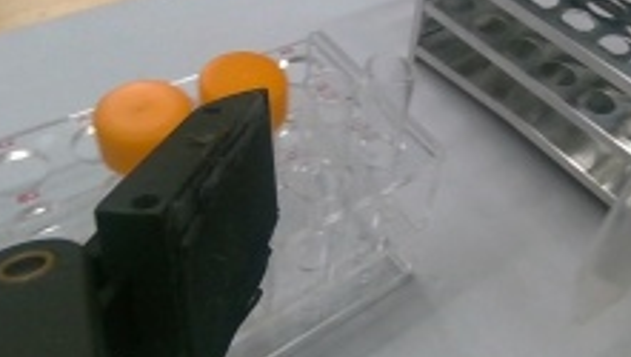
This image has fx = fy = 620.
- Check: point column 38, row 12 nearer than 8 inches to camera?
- nope
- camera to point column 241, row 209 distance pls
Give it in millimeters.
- 86 millimeters
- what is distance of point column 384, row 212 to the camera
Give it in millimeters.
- 224 millimeters
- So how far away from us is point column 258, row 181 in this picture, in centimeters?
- 9.2 centimeters
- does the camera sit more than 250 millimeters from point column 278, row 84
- nope
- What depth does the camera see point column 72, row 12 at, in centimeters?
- 36.9 centimeters
